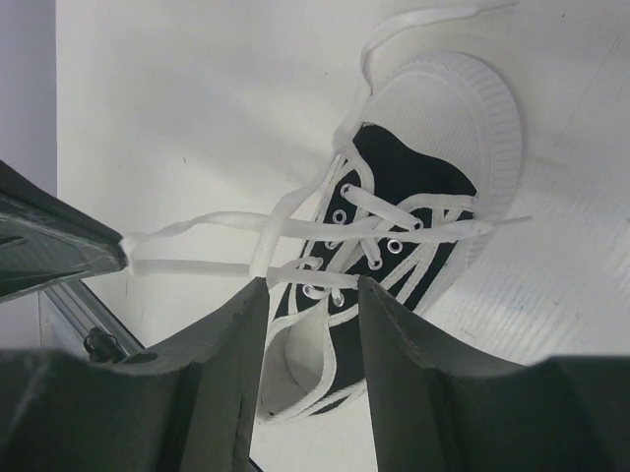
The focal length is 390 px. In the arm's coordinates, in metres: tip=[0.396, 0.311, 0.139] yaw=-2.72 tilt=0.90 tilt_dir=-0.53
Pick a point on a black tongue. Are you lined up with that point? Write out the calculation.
Black tongue: pixel (406, 172)
Spot straight below the gripper: (396, 251)
Offset right in the image ~ 0.001 m
Offset up in the image ~ 0.042 m
Image right, in the arm's axes = (cos(yaw), sin(yaw)) = (cos(-2.72), sin(-2.72)) = (-0.912, -0.409)
Image up, in the arm's axes = (-sin(yaw), cos(yaw)) = (0.409, -0.912)
Move = offset right * image right + offset up * image up = 0.001 * (-0.912, -0.409) + 0.042 * (0.409, -0.912) = (0.016, -0.039) m
New position = tip + move = (0.396, 0.311) + (0.016, -0.039) = (0.412, 0.272) m
Distance to move = sqrt(0.016**2 + (-0.039)**2) = 0.042 m
Lined up (within 0.02 m)? 0.042 >= 0.02, so no
